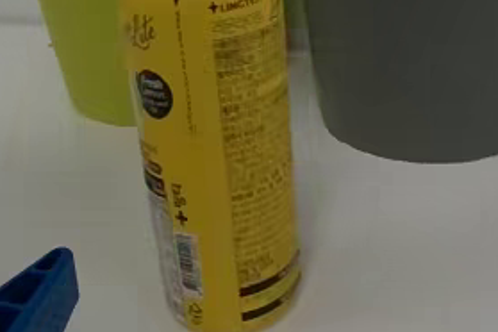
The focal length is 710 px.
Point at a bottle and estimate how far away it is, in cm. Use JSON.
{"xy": [202, 18], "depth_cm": 24.6}
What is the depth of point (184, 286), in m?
0.292
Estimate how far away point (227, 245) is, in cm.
28.2
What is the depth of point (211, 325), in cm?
29.7
